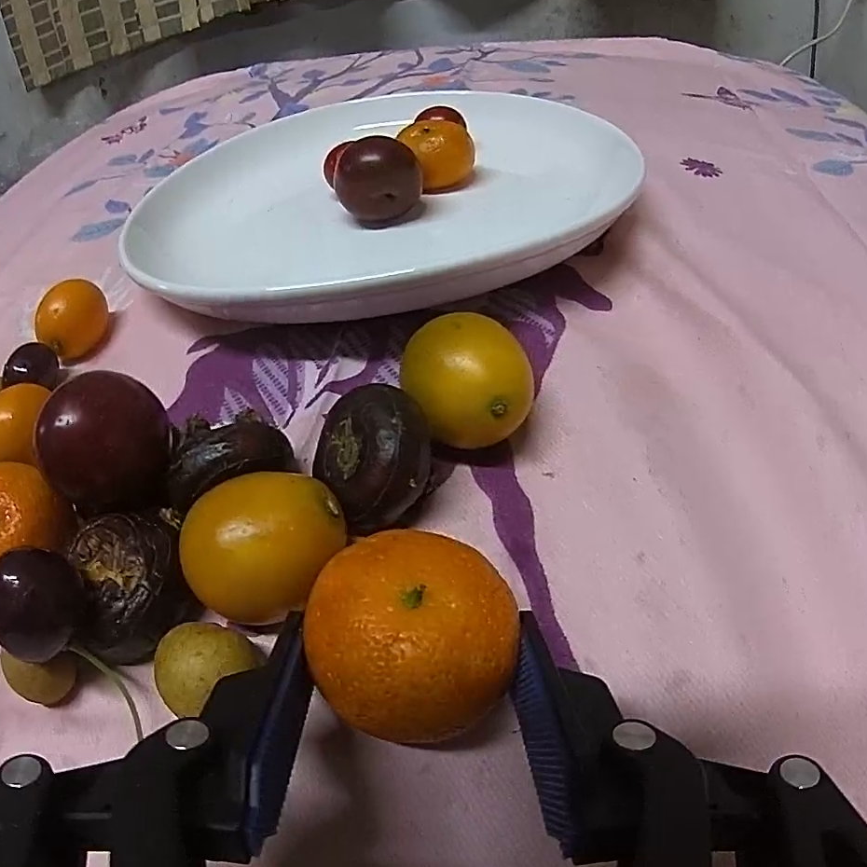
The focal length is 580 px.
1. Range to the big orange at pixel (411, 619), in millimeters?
Depth: 101 millimeters.
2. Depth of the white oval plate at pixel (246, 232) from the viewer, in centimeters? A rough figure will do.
27 centimeters, roughly.
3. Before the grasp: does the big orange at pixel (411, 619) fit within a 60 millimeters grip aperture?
Yes.
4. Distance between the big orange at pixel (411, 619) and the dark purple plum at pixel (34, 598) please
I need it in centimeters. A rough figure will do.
Looks like 9 centimeters.
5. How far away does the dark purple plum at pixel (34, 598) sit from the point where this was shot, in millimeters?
The camera is 108 millimeters from the dark purple plum at pixel (34, 598).
